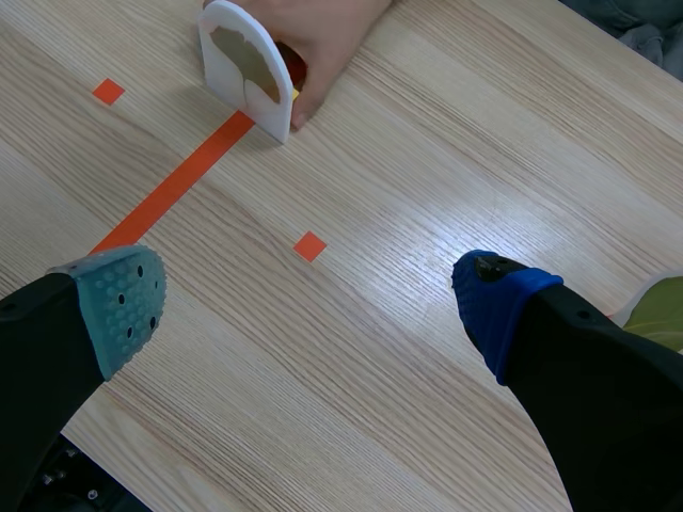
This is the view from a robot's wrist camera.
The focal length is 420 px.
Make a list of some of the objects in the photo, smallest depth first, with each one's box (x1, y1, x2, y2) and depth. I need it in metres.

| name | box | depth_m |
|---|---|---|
| green leaf cutout | [624, 276, 683, 352] | 0.294 |
| green leaf cutout | [210, 27, 281, 103] | 0.304 |
| orange tape strip | [91, 111, 254, 254] | 0.339 |
| orange square sticker | [293, 231, 327, 262] | 0.342 |
| orange square sticker | [93, 78, 125, 106] | 0.357 |

